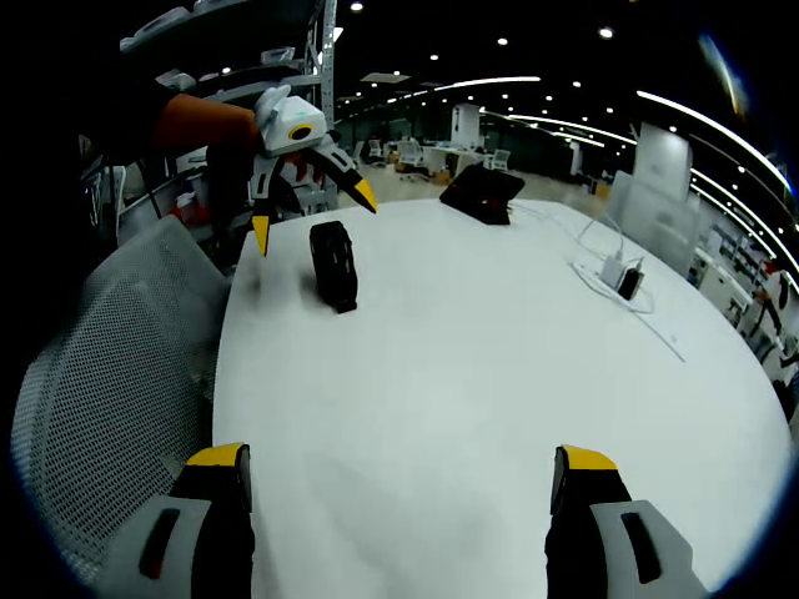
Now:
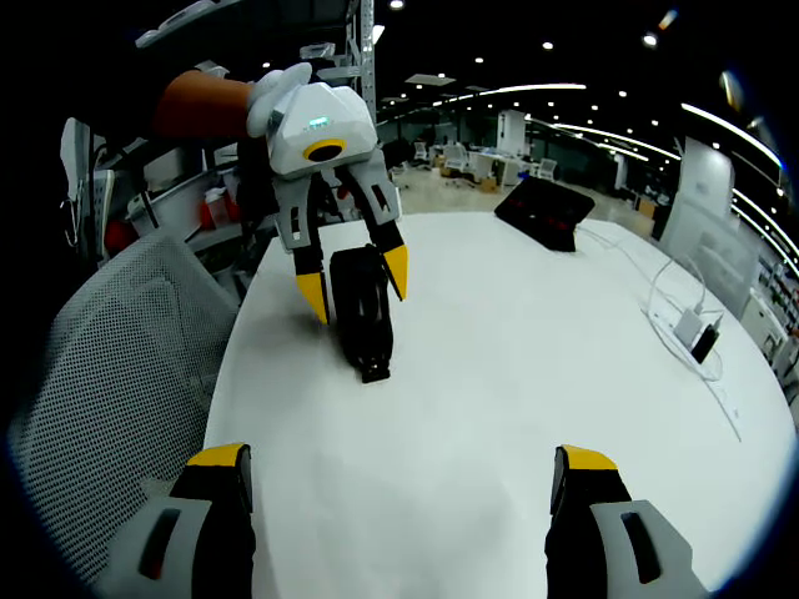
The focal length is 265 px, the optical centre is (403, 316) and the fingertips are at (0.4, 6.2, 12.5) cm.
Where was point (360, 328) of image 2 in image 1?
[335, 279]
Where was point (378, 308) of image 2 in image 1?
[346, 262]
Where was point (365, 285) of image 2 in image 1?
[337, 242]
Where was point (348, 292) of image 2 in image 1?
[325, 251]
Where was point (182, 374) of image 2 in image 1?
[183, 365]
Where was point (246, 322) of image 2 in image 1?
[235, 315]
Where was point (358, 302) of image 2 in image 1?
[333, 255]
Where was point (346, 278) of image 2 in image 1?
[323, 241]
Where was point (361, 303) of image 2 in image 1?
[335, 255]
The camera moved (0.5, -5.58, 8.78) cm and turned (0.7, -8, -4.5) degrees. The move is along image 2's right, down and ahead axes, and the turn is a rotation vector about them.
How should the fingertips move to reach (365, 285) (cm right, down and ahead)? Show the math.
In image 1: (337, 242)
Lens distortion: too large to triangulate
Depth ≈ 20.2 cm
Right of the camera = (x − centre x) × depth / focal length = (365 − 403) × 20.2 / 265 = -2.9 cm
Down from the camera = (y − centre y) × depth / focal length = (285 − 316) × 20.2 / 265 = -2.4 cm
From the fingertips = (right, down, depth) − fingertips = (-2.9, -2.4, 20.2) − (0.4, 6.2, 12.5) = (-3.3, -8.6, 7.7) cm
Would the fingertips close on that exact spot? no
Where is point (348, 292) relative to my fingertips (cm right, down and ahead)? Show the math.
In image 1: (325, 251)
Lens distortion: too large to triangulate
Depth ≈ 20.4 cm
Right of the camera = (x − centre x) × depth / focal length = (348 − 403) × 20.4 / 265 = -4.2 cm
Down from the camera = (y − centre y) × depth / focal length = (292 − 316) × 20.4 / 265 = -1.8 cm
From the fingertips = (right, down, depth) − fingertips = (-4.2, -1.8, 20.4) − (0.4, 6.2, 12.5) = (-4.6, -8.0, 7.9) cm
Would the fingertips close on that exact spot? no
